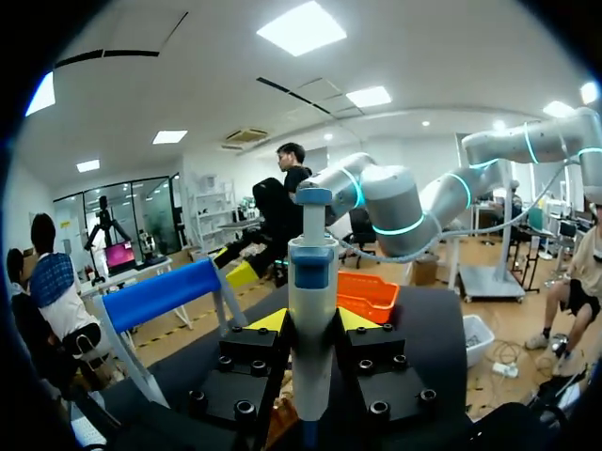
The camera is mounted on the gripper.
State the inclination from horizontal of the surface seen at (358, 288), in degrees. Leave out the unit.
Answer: 84
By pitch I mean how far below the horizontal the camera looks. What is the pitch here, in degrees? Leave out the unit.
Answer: 8
